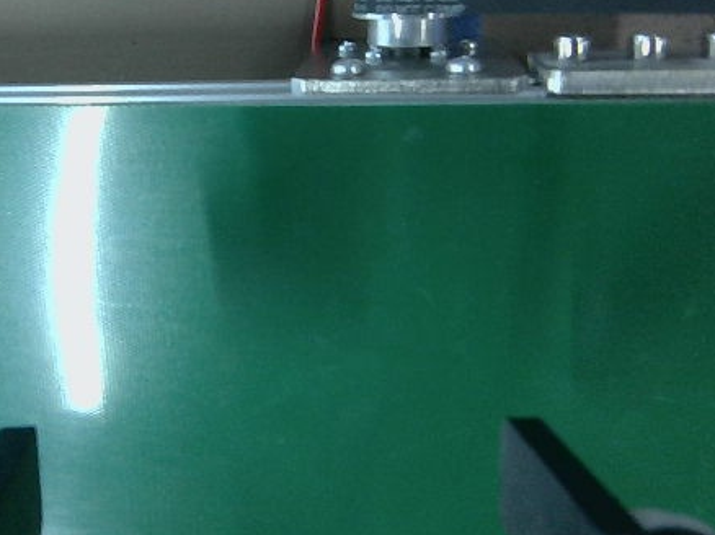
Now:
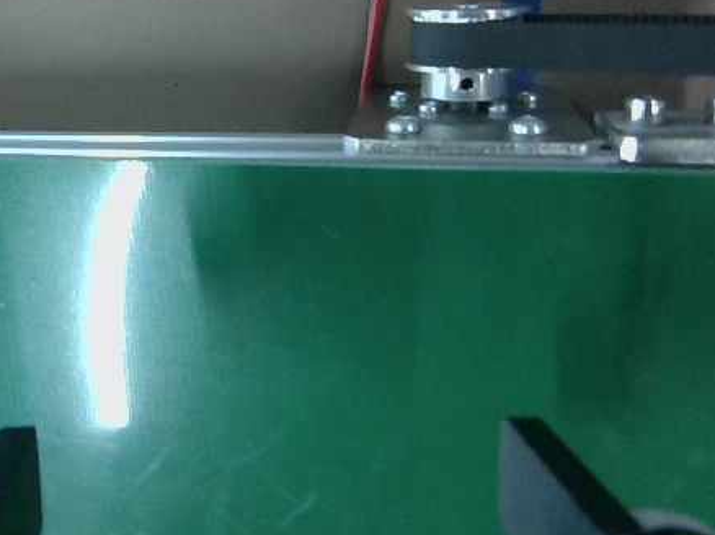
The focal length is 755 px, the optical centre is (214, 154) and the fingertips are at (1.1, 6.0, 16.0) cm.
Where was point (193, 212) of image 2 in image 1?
[152, 159]
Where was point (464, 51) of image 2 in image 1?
out of view
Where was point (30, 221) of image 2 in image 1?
out of view
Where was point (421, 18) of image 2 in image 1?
out of view
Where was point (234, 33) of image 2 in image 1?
out of view
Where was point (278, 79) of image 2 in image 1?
[232, 34]
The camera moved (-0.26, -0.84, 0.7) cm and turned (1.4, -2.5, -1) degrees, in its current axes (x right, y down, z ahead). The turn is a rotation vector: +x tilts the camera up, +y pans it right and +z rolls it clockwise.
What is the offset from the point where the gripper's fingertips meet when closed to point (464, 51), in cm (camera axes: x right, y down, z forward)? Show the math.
Same point in image 1: out of view, so can't triangulate
Depth by eye ≈ 16.6 cm
Right of the camera = (x - centre x) × depth / focal length = (464 - 214) × 16.6 / 755 = 5.5 cm
Down from the camera = (y - centre y) × depth / focal length = (51 - 154) × 16.6 / 755 = -2.3 cm
Offset = (right, down, depth) - fingertips = (5.5, -2.3, 16.6) - (1.1, 6.0, 16.0) = (4.4, -8.3, 0.6) cm
Between the fingers? no
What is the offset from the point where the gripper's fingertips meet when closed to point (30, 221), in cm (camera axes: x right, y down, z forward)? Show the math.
Same point in image 1: out of view, so can't triangulate
Depth by eye ≈ 17.9 cm
Right of the camera = (x - centre x) × depth / focal length = (30 - 214) × 17.9 / 755 = -4.4 cm
Down from the camera = (y - centre y) × depth / focal length = (221 - 154) × 17.9 / 755 = 1.6 cm
Offset = (right, down, depth) - fingertips = (-4.4, 1.6, 17.9) - (1.1, 6.0, 16.0) = (-5.5, -4.4, 1.9) cm
Between the fingers? no
